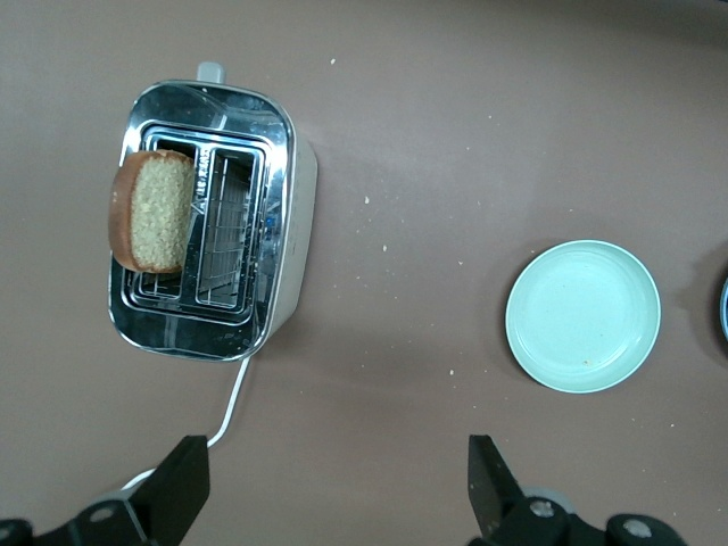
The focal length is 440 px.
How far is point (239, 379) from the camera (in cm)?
58.7
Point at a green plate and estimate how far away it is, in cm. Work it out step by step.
Position in the image: (584, 315)
Edge pixels: (505, 316), (660, 316)
Apparent size = 660 - 505 = 155 px
True size ≈ 19.7 cm
Depth = focal length * true size / apparent size = 440 * 19.7 / 155 = 55.9 cm
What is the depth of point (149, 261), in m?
0.373
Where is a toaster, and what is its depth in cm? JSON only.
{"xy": [284, 240], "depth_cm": 39.9}
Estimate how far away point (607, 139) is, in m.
0.560
